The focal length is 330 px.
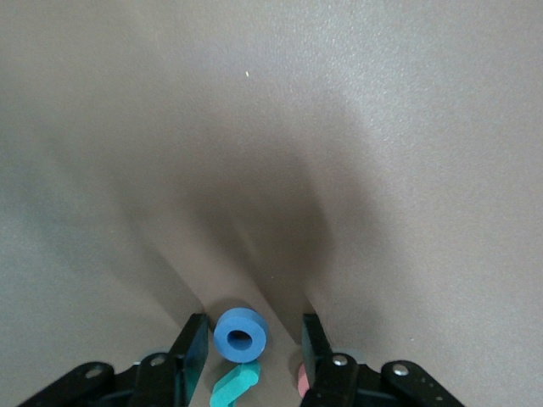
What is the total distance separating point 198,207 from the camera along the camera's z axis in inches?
5.56

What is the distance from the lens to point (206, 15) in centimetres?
12.1

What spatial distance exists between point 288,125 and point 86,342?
0.146m

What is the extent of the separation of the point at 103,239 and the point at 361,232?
4.52 inches

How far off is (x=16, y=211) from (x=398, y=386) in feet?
0.558

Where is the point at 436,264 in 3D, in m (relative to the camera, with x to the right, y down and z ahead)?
(0.070, 0.025, 0.141)

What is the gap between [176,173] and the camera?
0.453ft

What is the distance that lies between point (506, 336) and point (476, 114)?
0.101 m

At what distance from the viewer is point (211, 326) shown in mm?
157

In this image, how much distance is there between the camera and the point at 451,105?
124 mm

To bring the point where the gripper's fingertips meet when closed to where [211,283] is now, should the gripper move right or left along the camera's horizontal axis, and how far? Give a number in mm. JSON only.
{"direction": "left", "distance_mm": 18}

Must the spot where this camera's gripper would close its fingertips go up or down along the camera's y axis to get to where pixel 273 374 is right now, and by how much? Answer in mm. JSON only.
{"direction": "down", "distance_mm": 20}

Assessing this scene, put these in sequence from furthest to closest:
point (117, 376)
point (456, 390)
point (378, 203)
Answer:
point (456, 390), point (378, 203), point (117, 376)

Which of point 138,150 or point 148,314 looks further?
point 148,314

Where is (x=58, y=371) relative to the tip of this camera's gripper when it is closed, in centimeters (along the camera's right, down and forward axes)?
(-10.2, 2.4, 0.6)

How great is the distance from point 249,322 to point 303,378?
0.038m

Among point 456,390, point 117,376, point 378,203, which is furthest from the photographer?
point 456,390

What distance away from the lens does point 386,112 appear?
0.126 meters

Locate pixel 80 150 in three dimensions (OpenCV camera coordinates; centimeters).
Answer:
(-8.2, -2.4, 13.8)

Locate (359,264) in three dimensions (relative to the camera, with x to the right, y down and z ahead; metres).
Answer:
(0.037, 0.025, 0.143)

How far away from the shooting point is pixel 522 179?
12.9 cm

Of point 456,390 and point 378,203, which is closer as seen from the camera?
point 378,203

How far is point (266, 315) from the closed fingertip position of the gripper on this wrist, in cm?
1.8

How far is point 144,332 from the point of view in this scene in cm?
16.0

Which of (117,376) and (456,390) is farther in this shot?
(456,390)

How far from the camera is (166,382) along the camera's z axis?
0.099 m

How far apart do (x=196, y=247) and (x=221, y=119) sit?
5.7 centimetres
